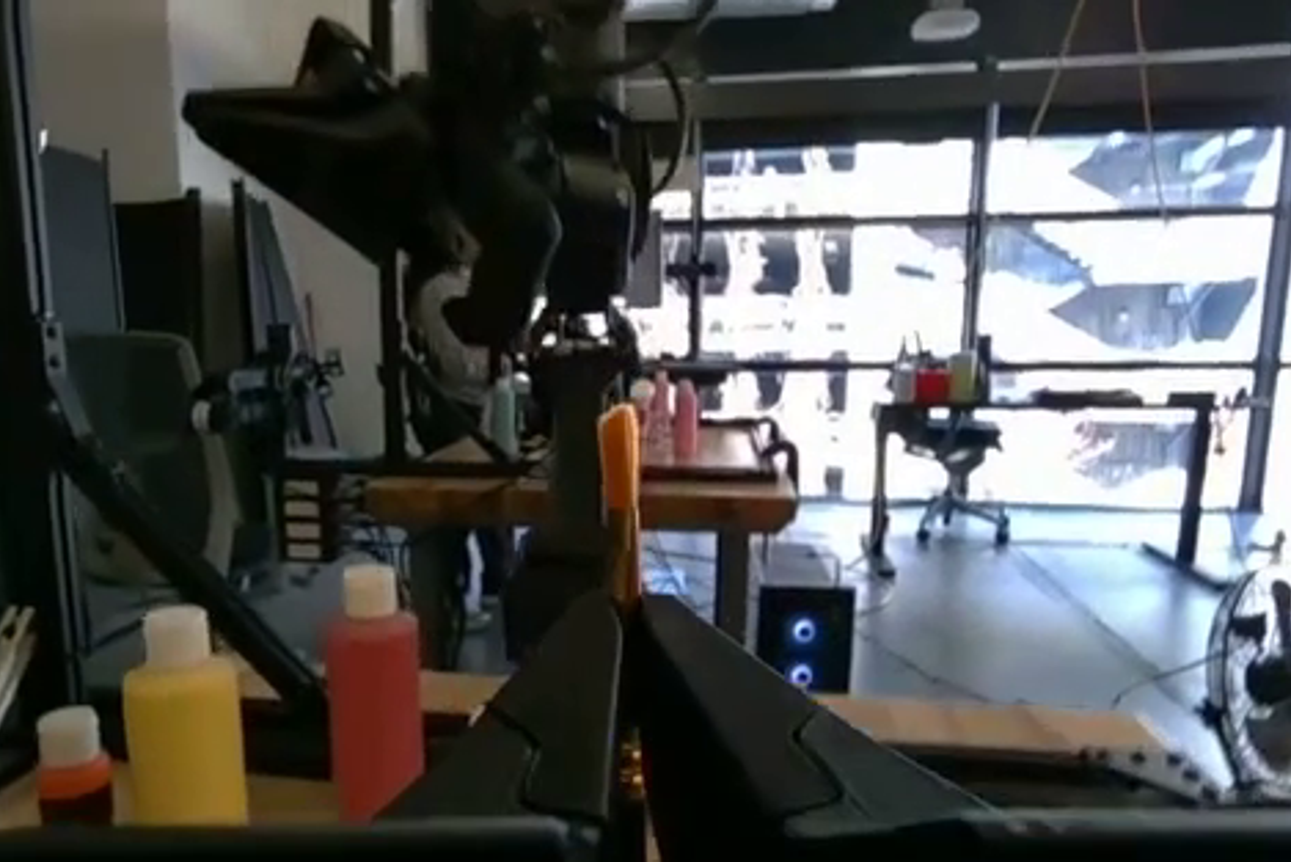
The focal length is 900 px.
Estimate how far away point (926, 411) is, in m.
3.854
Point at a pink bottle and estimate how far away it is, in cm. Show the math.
Pixel: (372, 634)
Edge pixels: (328, 695), (419, 689)
Span in the image = √((419 − 328)² + (695 − 689)²) = 91 px
Physical span ≈ 4.7 cm
Distance = focal length × physical span ÷ span in the image = 900 × 4.7 ÷ 91 = 46.5 cm
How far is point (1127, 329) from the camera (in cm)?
404.2
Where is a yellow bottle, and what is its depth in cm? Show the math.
Pixel: (183, 689)
Edge pixels: (124, 721), (239, 713)
Span in the image = √((239 − 124)² + (721 − 713)²) = 115 px
Physical span ≈ 4.8 cm
Distance = focal length × physical span ÷ span in the image = 900 × 4.8 ÷ 115 = 37.6 cm
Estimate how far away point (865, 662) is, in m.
2.874
